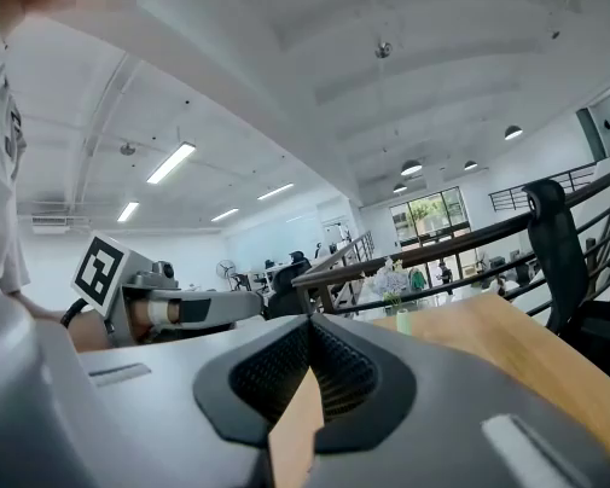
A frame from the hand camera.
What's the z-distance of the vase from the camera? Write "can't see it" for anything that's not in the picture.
About 0.6 m.

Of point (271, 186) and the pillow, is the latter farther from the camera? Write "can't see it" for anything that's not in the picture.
can't see it

